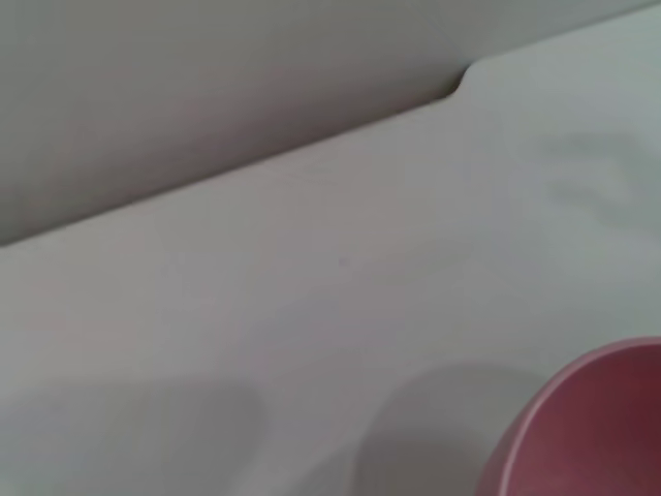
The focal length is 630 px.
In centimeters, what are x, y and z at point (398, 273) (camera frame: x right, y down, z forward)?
(3.8, 1.2, 32.0)

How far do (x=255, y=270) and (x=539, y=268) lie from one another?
152 mm

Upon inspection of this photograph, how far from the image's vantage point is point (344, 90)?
0.391 meters

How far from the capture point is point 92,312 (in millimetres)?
278

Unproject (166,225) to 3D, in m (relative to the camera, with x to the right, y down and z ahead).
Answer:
(-0.078, -0.012, 0.316)

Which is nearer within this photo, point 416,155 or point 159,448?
point 159,448

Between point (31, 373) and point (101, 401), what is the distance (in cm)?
3.1

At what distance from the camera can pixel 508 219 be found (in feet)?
1.176

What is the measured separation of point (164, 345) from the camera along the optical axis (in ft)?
0.898

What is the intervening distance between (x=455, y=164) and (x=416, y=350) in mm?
137

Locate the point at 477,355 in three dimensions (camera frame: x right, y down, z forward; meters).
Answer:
(0.073, 0.050, 0.298)

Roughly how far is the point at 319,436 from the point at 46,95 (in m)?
0.187

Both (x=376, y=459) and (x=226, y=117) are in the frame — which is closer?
(x=376, y=459)

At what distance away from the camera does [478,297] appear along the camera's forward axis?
319 millimetres

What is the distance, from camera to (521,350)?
30.4 cm

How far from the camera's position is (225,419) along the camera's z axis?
0.846ft

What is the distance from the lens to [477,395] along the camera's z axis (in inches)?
11.21

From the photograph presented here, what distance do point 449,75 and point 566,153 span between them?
100 millimetres

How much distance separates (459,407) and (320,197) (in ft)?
0.438

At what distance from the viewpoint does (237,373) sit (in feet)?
0.890
